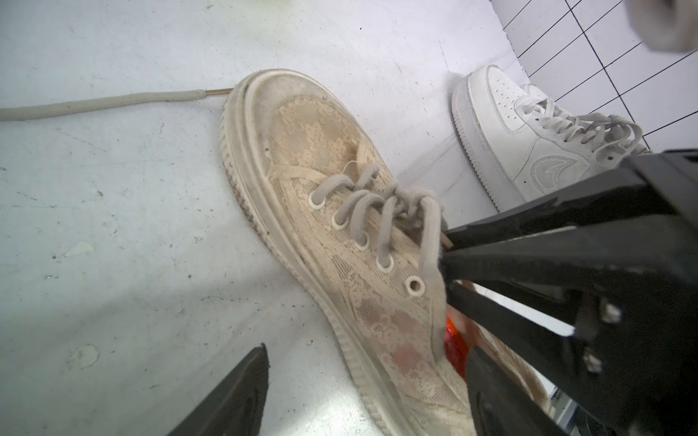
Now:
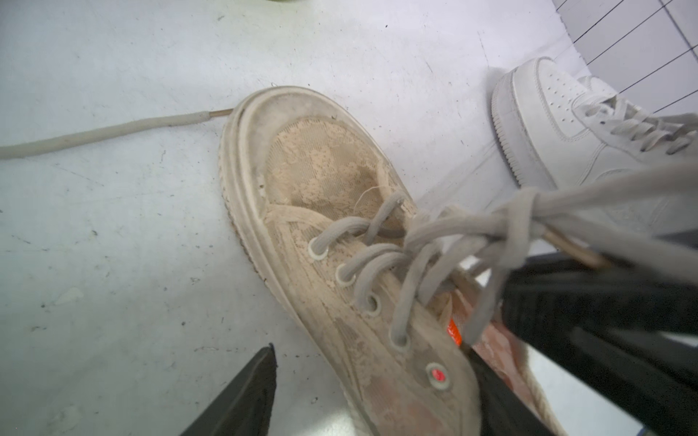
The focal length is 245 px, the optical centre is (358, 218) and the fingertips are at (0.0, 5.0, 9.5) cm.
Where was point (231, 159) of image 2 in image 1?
[237, 127]
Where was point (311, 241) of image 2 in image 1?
[311, 193]
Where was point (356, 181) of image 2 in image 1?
[342, 155]
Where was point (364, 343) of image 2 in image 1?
[356, 274]
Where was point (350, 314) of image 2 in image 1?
[344, 250]
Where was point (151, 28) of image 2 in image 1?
[143, 10]
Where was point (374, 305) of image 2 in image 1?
[364, 240]
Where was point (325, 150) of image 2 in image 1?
[317, 126]
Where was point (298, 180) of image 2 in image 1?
[295, 149]
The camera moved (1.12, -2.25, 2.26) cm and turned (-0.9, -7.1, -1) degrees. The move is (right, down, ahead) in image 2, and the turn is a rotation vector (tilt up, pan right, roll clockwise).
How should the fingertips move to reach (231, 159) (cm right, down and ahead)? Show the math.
In image 1: (237, 127)
Lens distortion: small
With the camera's turn undone = (237, 127) rotated by (0.9, 7.1, 1) degrees = (274, 126)
Parallax in x = 274 - 231 = 43 px
Pixels from centre = 274 - 358 = -84 px
Depth = (focal length * move right - pixels from centre * move ahead) / parallax = (245 * 1.12 - (-84) * 2.26) / 43 = (274.4 - (-189.84)) / 43 = 464.24 / 43 = 10.8 cm
Right of the camera = (x - centre x) * depth / focal length = (231 - 358) * 10.8 / 245 = -5.6 cm
Down from the camera = (y - centre y) * depth / focal length = (159 - 218) * 10.8 / 245 = -2.6 cm
From the fingertips = (right, down, depth) - fingertips = (-5.6, -2.6, 10.8) - (0.0, 5.0, 9.5) = (-5.6, -7.6, 1.3) cm
Is that point where the fingertips would close? no
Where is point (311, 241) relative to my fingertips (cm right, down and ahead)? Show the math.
In image 1: (311, 193)
Lens distortion: small
With the camera's turn undone = (311, 193) rotated by (0.9, 7.1, 1) degrees = (342, 189)
Parallax in y = 189 - 241 = -52 px
Pixels from centre = 189 - 218 = -29 px
Depth = (focal length * move down - pixels from centre * move ahead) / parallax = (245 * (-2.25) - (-29) * 2.26) / (-52) = (-551.25 - (-65.54)) / (-52) = -485.71 / (-52) = 9.3 cm
Right of the camera = (x - centre x) * depth / focal length = (311 - 358) * 9.3 / 245 = -1.8 cm
Down from the camera = (y - centre y) * depth / focal length = (241 - 218) * 9.3 / 245 = 0.9 cm
From the fingertips = (right, down, depth) - fingertips = (-1.8, 0.9, 9.3) - (0.0, 5.0, 9.5) = (-1.8, -4.1, -0.2) cm
Is that point where the fingertips would close? no
